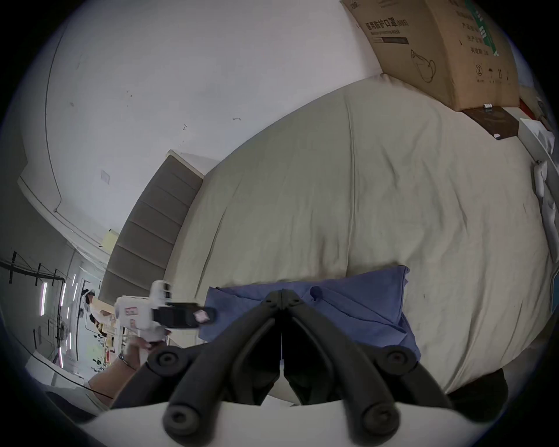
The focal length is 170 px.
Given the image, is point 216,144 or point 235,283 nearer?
point 235,283

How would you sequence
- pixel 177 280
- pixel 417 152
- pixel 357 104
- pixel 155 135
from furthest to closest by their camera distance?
pixel 155 135, pixel 177 280, pixel 357 104, pixel 417 152

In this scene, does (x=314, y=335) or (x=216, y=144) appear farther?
(x=216, y=144)

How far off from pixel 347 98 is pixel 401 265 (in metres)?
0.730

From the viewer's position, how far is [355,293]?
210 mm

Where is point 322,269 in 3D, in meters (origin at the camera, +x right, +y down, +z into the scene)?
(0.079, 0.082, 0.287)

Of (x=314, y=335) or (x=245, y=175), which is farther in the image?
(x=245, y=175)

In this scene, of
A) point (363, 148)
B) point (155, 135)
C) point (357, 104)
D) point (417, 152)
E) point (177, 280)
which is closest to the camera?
point (417, 152)

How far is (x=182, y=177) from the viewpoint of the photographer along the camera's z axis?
1.099 metres

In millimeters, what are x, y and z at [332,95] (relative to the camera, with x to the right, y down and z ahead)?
(279, -680, 670)

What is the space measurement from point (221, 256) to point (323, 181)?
37.7cm

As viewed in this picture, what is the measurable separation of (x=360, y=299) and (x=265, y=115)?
1.049 metres

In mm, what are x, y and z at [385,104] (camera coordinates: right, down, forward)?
(369, -413, 396)

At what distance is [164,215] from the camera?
3.002ft

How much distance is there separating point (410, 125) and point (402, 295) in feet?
1.413

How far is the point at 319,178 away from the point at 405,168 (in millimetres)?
214

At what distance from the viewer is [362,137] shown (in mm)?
389

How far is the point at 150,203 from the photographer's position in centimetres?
84.9

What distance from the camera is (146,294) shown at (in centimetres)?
67.7

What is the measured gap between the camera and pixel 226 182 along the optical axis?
2.712ft

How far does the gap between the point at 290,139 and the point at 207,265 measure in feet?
1.950

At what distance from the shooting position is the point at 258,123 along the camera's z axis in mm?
925

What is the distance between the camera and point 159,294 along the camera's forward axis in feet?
0.837
